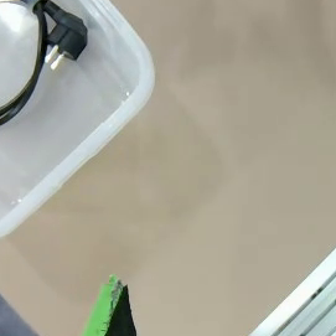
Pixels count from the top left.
### What's the distance from my viewpoint to the bin @ (97, 134)? Answer in a sentence.
The bin @ (97, 134) sits about 33.2 cm away.

### Could you estimate how far the surface at (254, 279) is from the camera? Answer in a sentence.
The camera is 43.3 cm from the surface at (254, 279).

### Straight-line distance, the surface at (50, 158) to the bin @ (97, 134)? Tell me briefly.
12.5 cm or so.

### For this image, determine the depth of the surface at (181, 218). Tell me briefly.
Roughly 43.9 cm.

### What is the distance between the camera and the surface at (23, 191)? Tell me briefly.
Somewhere near 43.5 cm.

### Distance from the surface at (257, 34) to the surface at (319, 211)? Tell me briefly.
Roughly 19.5 cm in a straight line.

